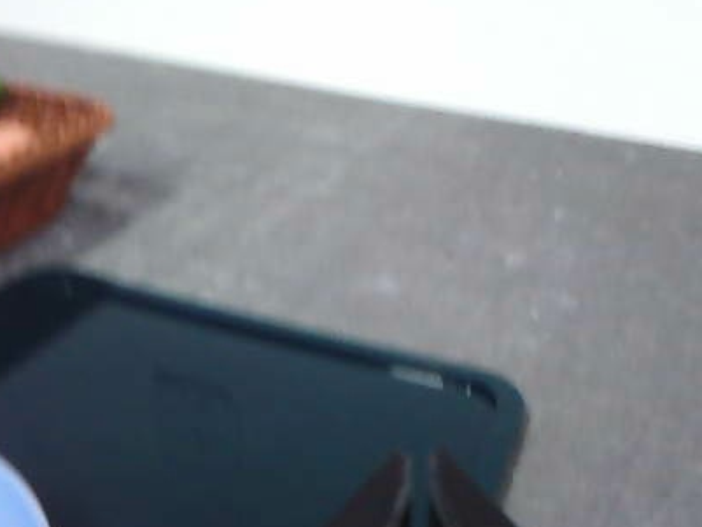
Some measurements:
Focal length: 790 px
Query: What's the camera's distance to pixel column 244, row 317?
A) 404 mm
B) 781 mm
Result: A
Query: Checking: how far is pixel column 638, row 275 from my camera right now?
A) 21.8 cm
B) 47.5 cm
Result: B
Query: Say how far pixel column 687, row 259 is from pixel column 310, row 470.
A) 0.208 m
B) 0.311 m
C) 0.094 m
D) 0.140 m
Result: B
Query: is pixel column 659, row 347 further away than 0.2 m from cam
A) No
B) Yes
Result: B
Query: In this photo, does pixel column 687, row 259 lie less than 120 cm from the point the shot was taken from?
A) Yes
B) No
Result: A
